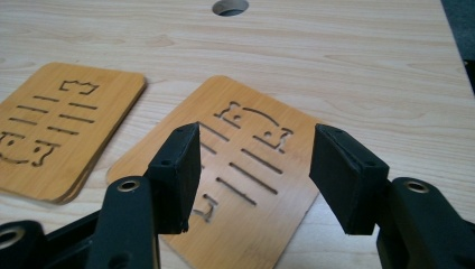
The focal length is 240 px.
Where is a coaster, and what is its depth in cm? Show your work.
Position in the image: (258, 192)
Edges: (167, 241), (300, 111)
Size in the image = √((300 - 167)² + (241 - 111)²) = 186 px
Actual size ≈ 14.3 cm
Depth = focal length × actual size / size in the image = 240 × 14.3 / 186 = 18.5 cm
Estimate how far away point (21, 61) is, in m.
0.303
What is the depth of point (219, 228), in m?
0.161
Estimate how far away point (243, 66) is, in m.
0.252
